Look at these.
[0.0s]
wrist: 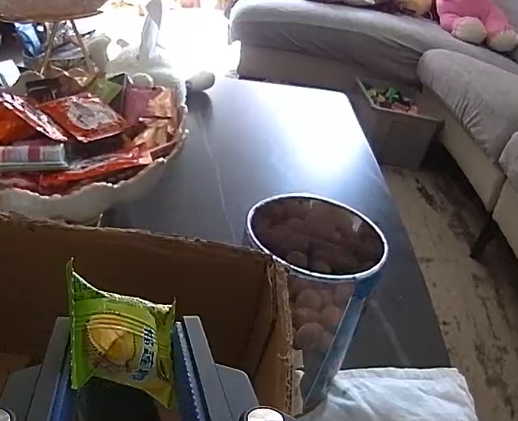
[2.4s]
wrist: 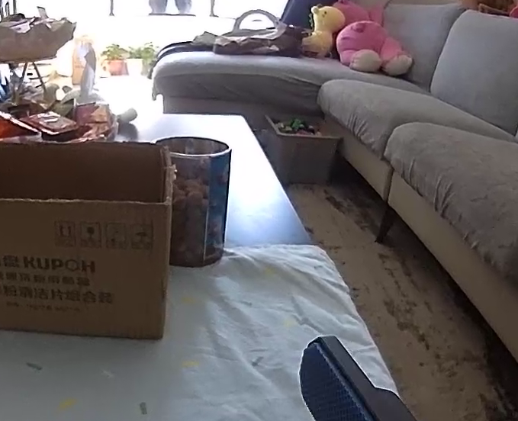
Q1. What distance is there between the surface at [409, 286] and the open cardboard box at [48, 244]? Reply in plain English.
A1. Roughly 115.8 cm in a straight line.

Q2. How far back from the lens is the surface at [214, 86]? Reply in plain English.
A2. Looks like 201.7 cm.

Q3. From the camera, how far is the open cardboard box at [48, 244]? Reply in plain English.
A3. Approximately 36.4 cm.

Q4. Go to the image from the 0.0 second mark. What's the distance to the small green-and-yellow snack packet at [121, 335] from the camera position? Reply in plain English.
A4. 10.2 cm or so.

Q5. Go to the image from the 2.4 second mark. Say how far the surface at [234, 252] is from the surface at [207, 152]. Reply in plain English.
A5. I'd say 13.1 cm.

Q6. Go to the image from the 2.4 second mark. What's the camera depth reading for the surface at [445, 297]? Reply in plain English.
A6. Close to 128.7 cm.

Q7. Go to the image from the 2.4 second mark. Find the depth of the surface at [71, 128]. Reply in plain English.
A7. It's roughly 68.1 cm from the lens.

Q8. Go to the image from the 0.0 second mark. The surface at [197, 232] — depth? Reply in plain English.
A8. Roughly 50.7 cm.

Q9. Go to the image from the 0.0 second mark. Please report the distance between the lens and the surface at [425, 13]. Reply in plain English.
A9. It's about 208.5 cm away.

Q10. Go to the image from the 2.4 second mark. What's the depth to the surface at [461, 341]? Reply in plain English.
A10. Approximately 111.5 cm.

